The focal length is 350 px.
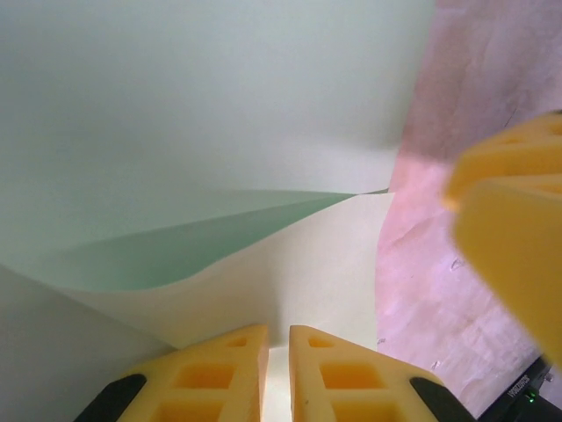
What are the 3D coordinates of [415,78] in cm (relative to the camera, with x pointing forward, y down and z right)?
(9.0, -3.6, 3.7)

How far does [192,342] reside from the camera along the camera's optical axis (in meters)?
0.080

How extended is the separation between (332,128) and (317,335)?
4.9 cm

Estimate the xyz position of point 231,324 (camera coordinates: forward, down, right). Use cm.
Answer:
(8.5, 2.7, -1.1)

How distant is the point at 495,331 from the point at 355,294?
0.188 metres

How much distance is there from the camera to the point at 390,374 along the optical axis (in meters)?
0.064

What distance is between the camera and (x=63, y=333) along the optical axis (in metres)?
0.062

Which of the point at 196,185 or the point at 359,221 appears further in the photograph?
the point at 359,221

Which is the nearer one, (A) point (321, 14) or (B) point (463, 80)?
(A) point (321, 14)

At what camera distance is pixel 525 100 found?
132mm

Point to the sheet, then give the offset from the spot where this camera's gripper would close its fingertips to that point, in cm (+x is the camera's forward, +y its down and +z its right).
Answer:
[219,105], offset (-3.1, -5.4, -1.1)

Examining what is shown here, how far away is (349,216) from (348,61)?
4.0cm

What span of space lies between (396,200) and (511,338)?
248mm

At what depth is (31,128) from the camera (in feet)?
0.157

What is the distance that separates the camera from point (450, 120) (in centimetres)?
10.7

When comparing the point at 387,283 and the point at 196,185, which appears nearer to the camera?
the point at 196,185

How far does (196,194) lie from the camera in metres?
0.066

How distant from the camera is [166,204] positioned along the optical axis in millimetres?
64
